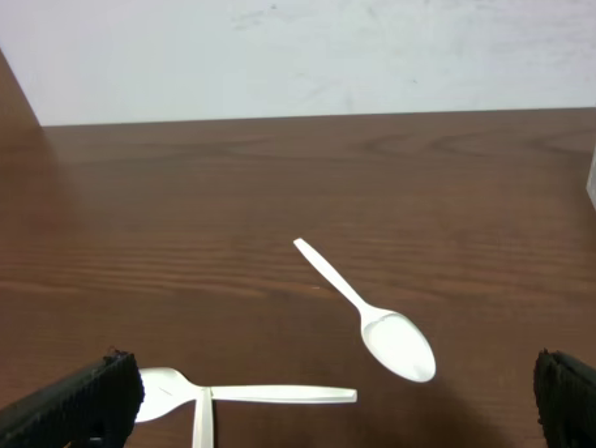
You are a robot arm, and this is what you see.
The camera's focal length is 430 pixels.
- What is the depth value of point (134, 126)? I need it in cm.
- It's about 65.4 centimetres away.
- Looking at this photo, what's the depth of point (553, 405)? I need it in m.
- About 0.083 metres.
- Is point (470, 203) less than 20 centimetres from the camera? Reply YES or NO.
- NO.
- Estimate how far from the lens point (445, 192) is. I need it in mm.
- Roughly 418 millimetres.
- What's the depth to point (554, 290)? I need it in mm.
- Point (554, 290) sits about 299 millimetres away.
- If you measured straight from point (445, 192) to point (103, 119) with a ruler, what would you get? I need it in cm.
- 51.8 centimetres or so.
